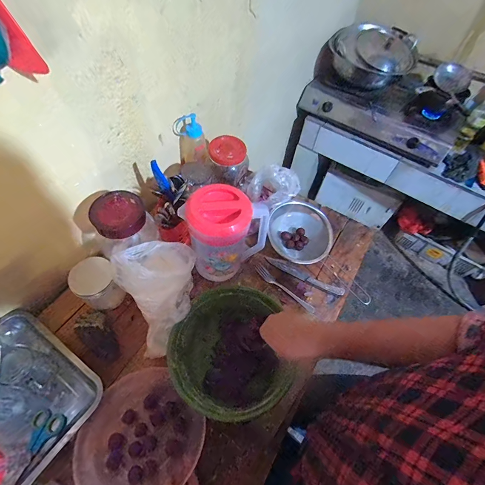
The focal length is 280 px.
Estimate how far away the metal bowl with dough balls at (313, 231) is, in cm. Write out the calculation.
Endpoints: (267, 233), (333, 233)
Actual span: about 17.4 cm
Span in the image = 333 - 267 = 66 px
Depth = focal length * actual span / span in the image = 280 * 17.4 / 66 = 73.8 cm
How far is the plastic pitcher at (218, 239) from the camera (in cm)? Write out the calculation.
Endpoints: (223, 183), (223, 282)
Actual span: about 21.6 cm
Span in the image = 282 - 183 = 99 px
Depth = focal length * actual span / span in the image = 280 * 21.6 / 99 = 61.1 cm
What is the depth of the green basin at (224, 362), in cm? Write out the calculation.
Endpoints: (234, 285), (234, 423)
Actual span: about 27.3 cm
Span in the image = 423 - 285 = 138 px
Depth = focal length * actual span / span in the image = 280 * 27.3 / 138 = 55.4 cm
